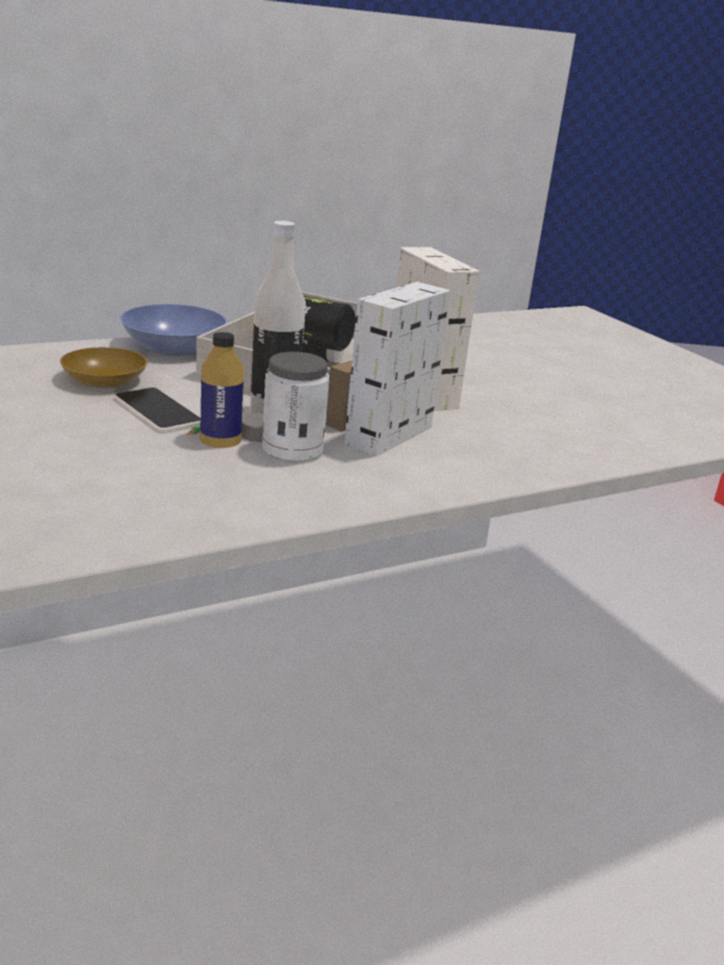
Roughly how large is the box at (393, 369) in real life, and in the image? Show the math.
Real size ≈ 24.8 cm
Opposite edges: (382, 452), (405, 285)
Apparent size = √((405 - 382)² + (452 - 285)²) = 169 px
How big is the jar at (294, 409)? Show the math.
Real size ≈ 15.5 cm
Opposite edges: (291, 461), (299, 352)
Apparent size = √((299 - 291)² + (461 - 352)²) = 109 px
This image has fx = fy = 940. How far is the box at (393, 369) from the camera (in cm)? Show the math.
Depth = focal length × real size / apparent size = 940 × 24.8 / 169 = 137.9 cm
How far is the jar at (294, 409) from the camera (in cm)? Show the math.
Depth = focal length × real size / apparent size = 940 × 15.5 / 109 = 133.7 cm
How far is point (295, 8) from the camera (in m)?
1.874
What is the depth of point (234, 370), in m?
1.323
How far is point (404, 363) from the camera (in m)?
1.367
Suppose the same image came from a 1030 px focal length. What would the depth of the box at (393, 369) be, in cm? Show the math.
Depth = focal length × real size / apparent size = 1030 × 24.8 / 169 = 151.1 cm
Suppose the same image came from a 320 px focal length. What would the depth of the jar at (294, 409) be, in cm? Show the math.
Depth = focal length × real size / apparent size = 320 × 15.5 / 109 = 45.5 cm
